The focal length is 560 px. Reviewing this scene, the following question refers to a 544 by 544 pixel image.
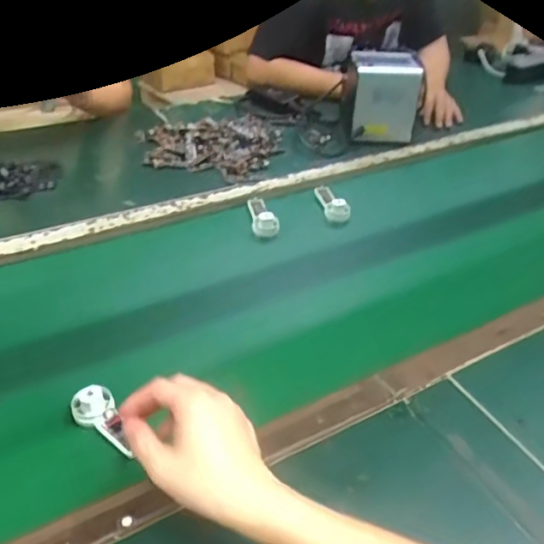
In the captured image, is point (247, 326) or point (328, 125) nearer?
point (247, 326)

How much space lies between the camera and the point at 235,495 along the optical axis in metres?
0.38

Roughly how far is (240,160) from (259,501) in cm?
69.7

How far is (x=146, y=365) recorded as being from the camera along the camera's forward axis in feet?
2.51

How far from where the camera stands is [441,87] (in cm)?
117.1

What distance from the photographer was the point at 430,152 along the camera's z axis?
3.493ft

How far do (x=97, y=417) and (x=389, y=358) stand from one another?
40.4cm

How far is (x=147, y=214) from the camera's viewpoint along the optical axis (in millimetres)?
852

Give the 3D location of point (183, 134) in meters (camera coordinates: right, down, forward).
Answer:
(-0.163, -0.253, 1.025)

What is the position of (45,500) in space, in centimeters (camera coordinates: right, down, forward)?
(-19.4, 19.6, 48.1)

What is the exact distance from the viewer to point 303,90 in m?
1.22

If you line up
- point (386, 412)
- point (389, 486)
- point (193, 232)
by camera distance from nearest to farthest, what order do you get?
point (389, 486) → point (386, 412) → point (193, 232)

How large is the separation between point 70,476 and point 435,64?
113.8 cm

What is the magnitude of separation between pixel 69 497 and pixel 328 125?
836 mm

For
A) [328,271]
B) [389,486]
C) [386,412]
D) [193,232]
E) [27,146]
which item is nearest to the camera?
[389,486]

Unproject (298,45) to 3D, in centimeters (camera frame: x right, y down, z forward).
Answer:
(6.2, -53.5, 131.3)

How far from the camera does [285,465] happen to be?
0.53m

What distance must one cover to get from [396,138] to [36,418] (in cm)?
78.9

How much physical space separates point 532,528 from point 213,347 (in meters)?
0.44

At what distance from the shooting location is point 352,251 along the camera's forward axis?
2.436 ft

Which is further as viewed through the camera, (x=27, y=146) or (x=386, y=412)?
(x=27, y=146)

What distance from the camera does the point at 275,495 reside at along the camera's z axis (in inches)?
15.10

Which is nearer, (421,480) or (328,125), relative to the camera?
(421,480)
